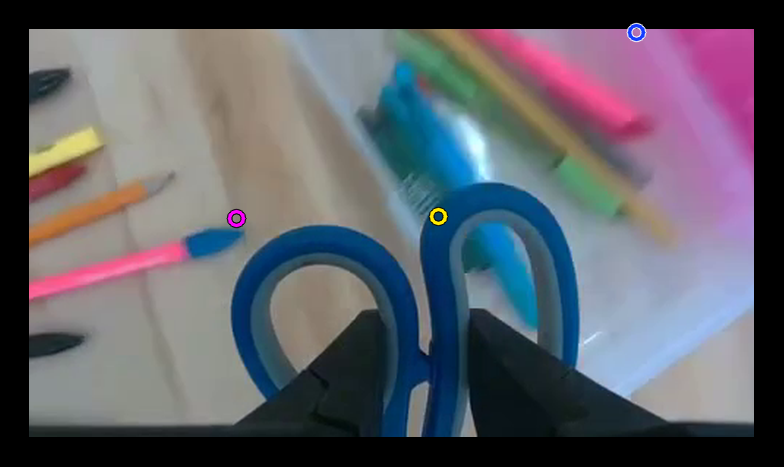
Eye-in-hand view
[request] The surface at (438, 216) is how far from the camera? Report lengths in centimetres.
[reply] about 9.8 cm
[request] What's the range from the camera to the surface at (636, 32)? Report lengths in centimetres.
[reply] about 23.9 cm
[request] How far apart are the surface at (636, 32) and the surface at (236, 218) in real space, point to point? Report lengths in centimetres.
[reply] about 21.2 cm
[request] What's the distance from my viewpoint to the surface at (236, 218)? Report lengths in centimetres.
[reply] about 21.1 cm
